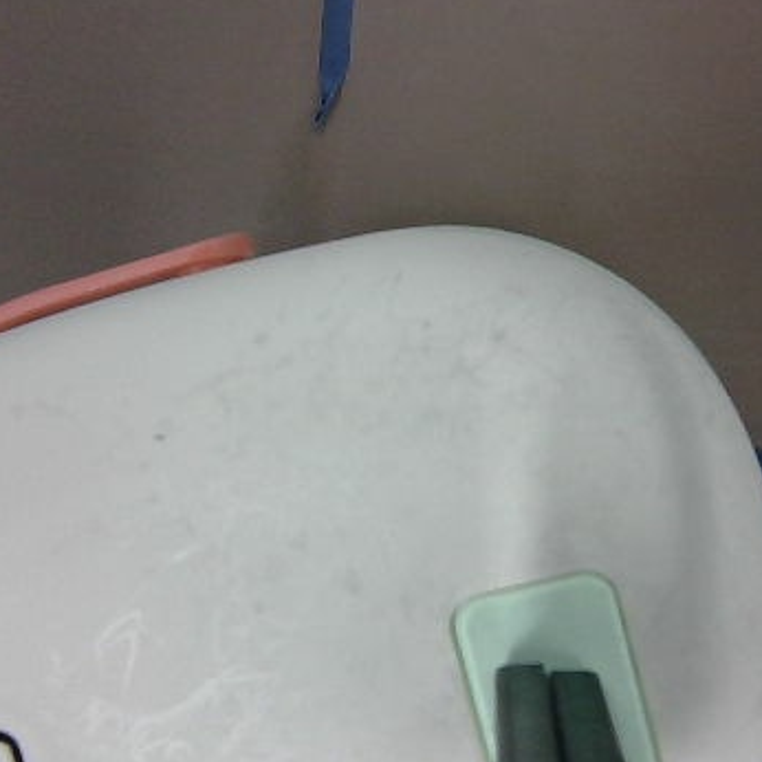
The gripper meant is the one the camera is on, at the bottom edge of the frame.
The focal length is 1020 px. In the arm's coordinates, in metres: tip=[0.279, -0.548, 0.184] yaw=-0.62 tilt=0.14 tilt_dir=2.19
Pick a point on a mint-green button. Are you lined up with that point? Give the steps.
Mint-green button: at (525, 630)
Spot straight below the gripper: (583, 506)
Offset right in the image ≈ -0.004 m
Offset up in the image ≈ 0.017 m, ignoring height (the point only appears below the landing spot because of the viewpoint)
Image right, in the arm's axes = (cos(yaw), sin(yaw)) = (cos(-0.62), sin(-0.62)) = (0.814, -0.581)
Image up, in the arm's axes = (-sin(yaw), cos(yaw)) = (0.581, 0.814)
Move = offset right × image right + offset up × image up = -0.004 × (0.814, -0.581) + 0.017 × (0.581, 0.814) = (0.007, 0.016) m
Goal = tip + move = (0.279, -0.548) + (0.007, 0.016) = (0.286, -0.532) m
Length of the move = √(0.007² + 0.016²) = 0.017 m
Lined up (within 0.02 m)? 0.017 < 0.02, so yes
